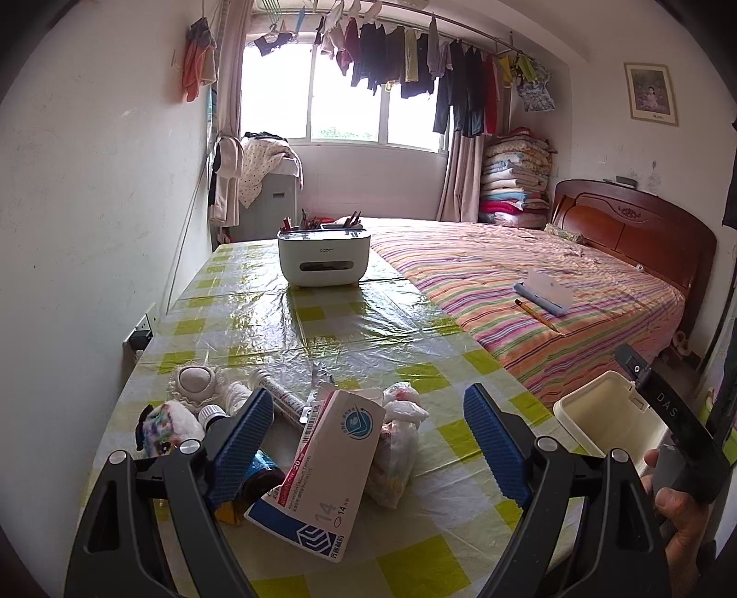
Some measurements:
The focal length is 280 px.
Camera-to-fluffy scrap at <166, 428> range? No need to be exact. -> 190 millimetres
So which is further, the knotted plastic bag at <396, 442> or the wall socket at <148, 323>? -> the wall socket
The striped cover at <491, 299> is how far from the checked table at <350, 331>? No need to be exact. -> 348 millimetres
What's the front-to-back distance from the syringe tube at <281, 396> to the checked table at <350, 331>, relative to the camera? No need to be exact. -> 185 millimetres
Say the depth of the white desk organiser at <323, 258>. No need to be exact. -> 574 millimetres
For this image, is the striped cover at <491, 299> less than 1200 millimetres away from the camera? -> yes
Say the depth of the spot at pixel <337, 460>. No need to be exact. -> 177 millimetres
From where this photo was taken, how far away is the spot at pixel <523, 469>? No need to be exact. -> 63 millimetres
